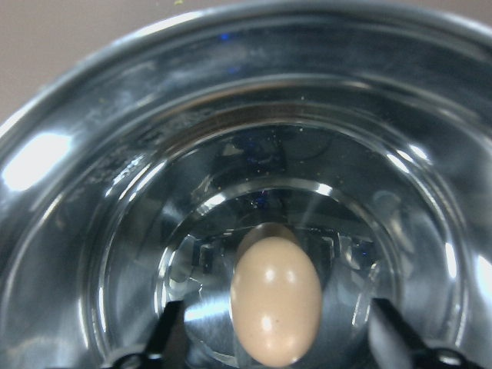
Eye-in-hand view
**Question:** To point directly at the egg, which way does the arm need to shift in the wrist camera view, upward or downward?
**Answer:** up

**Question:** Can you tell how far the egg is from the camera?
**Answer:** 16 centimeters

